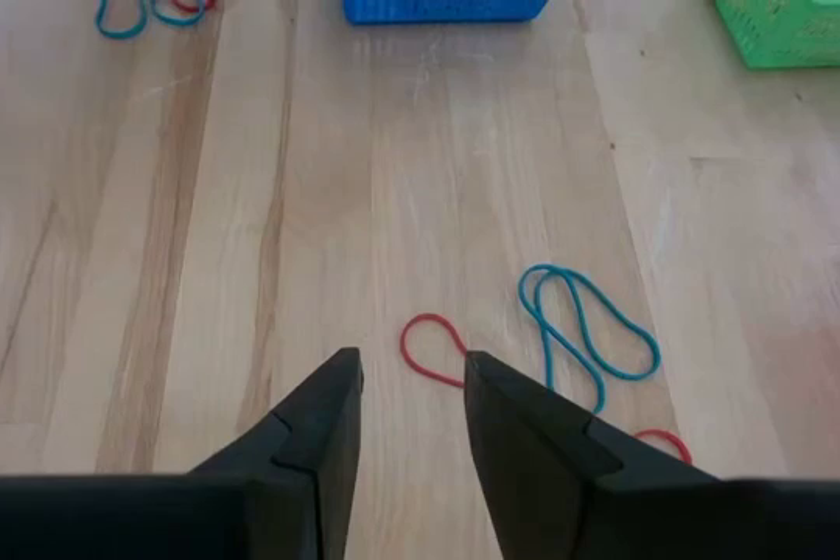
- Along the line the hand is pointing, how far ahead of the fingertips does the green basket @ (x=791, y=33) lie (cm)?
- 23.1 centimeters
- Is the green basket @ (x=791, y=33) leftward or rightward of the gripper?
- right
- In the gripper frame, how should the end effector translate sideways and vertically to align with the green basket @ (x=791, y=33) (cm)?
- 23.6 centimeters to the right, 8.9 centimeters up
